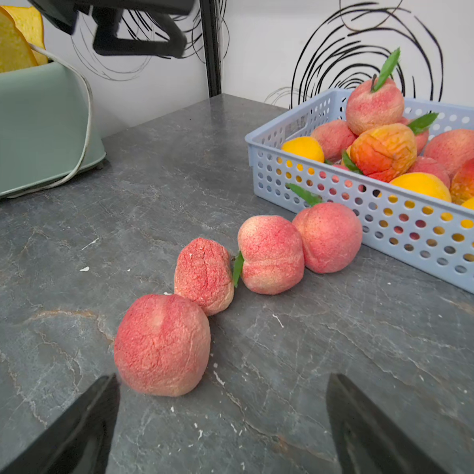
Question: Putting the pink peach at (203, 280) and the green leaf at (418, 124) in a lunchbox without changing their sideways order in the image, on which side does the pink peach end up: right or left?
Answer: left

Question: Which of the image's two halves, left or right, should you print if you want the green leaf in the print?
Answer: right

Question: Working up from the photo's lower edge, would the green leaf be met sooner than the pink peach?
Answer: no

